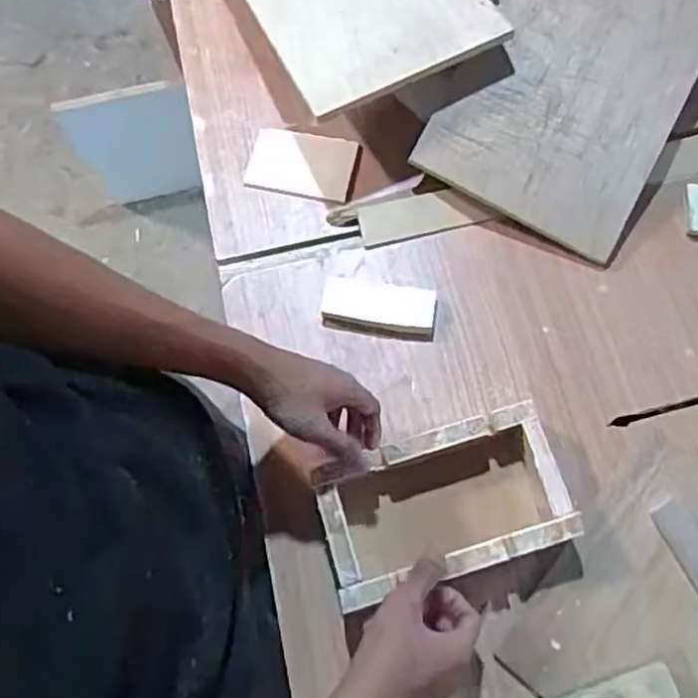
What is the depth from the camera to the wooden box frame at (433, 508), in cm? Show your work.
Edges: (326, 544), (558, 467)
Actual size across the line of sight ≈ 21.2 cm
Size in pixels = √((558 − 326)² + (544 − 467)²) = 244 px
Focal length ≈ 680 px
Distance from the camera = focal length × actual size / size in pixels = 680 × 21.2 / 244 = 59.1 cm
